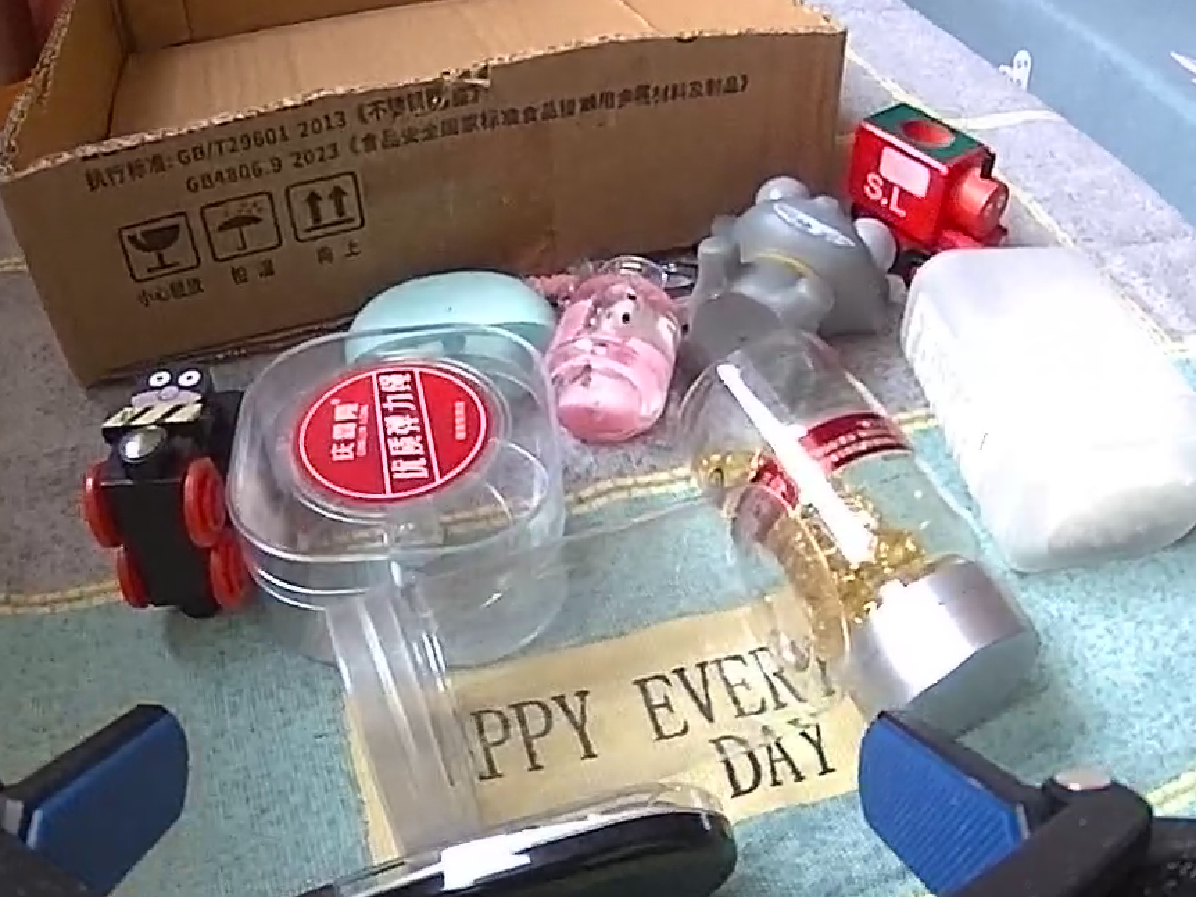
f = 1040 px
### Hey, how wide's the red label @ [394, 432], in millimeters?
Somewhere near 45 mm.

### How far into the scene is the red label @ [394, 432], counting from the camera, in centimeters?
It's about 22.9 cm away.

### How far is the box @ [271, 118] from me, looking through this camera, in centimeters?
25.7 cm, roughly.

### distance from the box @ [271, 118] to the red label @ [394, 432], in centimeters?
It's about 9.7 cm.

